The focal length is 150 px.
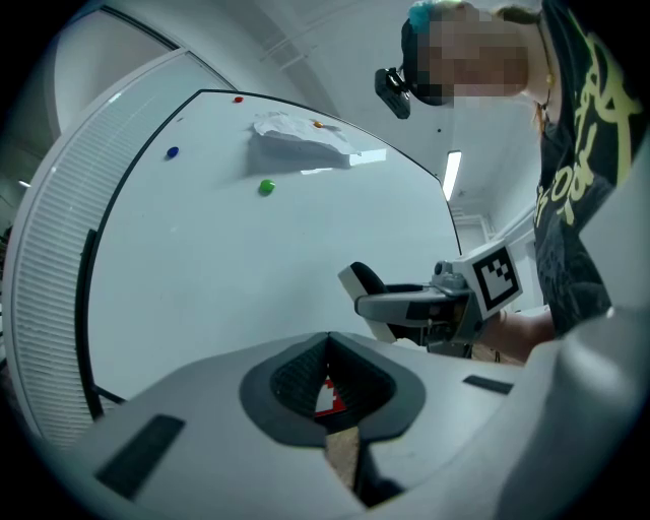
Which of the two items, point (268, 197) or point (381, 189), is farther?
point (381, 189)

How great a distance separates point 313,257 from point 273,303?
0.114 metres

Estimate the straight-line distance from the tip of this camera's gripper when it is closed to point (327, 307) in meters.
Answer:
0.181

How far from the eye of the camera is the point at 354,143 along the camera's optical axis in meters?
0.455

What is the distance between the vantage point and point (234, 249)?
0.824 feet

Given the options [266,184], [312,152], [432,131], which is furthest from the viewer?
[432,131]

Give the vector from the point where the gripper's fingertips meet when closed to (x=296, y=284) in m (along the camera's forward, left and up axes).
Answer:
(0.166, 0.063, 0.002)

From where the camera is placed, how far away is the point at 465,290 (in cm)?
11.9

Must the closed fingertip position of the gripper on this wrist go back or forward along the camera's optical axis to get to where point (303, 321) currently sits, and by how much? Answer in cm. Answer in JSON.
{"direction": "forward", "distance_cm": 15.3}

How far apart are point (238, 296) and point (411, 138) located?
325.4 centimetres

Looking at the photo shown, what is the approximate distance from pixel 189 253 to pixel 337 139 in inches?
19.64

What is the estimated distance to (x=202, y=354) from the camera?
0.187m

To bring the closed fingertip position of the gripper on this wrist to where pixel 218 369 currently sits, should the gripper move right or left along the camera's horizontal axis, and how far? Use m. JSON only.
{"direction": "left", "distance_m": 0.057}

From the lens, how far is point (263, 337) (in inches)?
9.16

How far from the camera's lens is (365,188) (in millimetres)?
408

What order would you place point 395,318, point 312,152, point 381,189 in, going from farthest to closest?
point 381,189, point 312,152, point 395,318

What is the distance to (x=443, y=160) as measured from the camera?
2.254 m

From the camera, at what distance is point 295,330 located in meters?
0.254

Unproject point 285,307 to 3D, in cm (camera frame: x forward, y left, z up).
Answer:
(26.0, 7.1, -8.9)

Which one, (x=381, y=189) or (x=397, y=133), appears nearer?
(x=381, y=189)

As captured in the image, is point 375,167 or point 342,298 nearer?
point 342,298

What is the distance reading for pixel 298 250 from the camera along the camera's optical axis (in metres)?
0.294

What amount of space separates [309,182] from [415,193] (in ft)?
1.395

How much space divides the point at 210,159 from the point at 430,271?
0.670 metres

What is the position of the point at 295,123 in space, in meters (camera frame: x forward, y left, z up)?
(0.366, 0.093, 0.400)

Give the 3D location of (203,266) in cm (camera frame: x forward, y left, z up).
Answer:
(22.4, 21.3, -1.7)

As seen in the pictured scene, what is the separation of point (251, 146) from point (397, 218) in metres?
0.446
